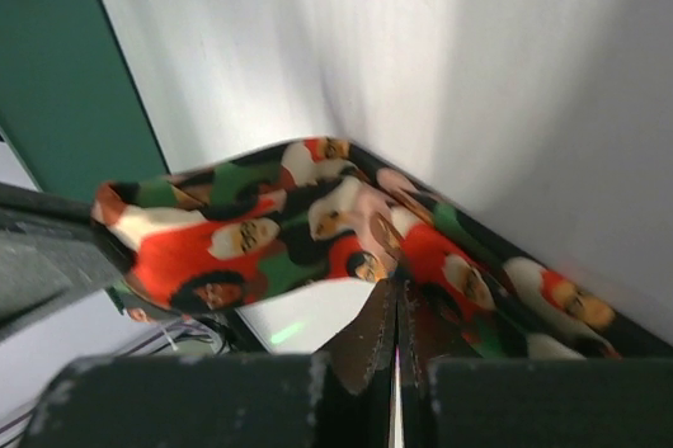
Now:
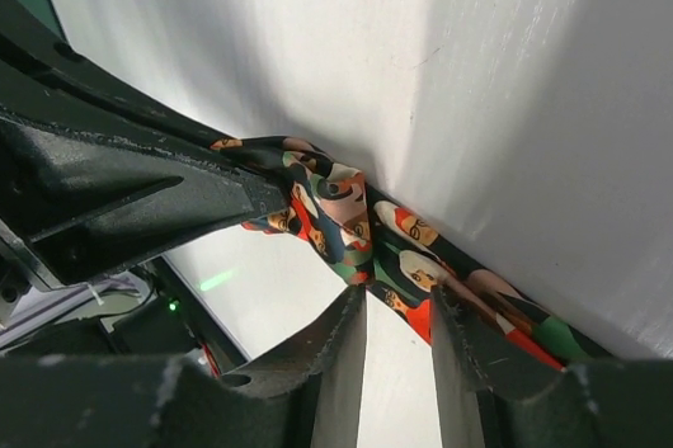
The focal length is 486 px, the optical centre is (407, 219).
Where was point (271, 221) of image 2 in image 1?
moved
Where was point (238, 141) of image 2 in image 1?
moved
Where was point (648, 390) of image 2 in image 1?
on the gripper
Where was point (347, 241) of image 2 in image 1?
moved
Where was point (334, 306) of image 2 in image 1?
on the gripper
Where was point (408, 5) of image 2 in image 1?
[560, 25]
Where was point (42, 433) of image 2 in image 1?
on the gripper
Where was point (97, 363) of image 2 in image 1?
on the gripper
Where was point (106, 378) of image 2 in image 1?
on the gripper
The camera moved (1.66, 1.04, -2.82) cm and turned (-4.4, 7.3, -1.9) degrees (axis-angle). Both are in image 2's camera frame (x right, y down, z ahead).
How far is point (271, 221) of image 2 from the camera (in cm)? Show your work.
Match in image 1: it moved, so can't triangulate
Estimated depth ~ 17.7 cm
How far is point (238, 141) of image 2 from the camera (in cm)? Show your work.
Match in image 1: it moved, so can't triangulate
Estimated depth ~ 16.4 cm
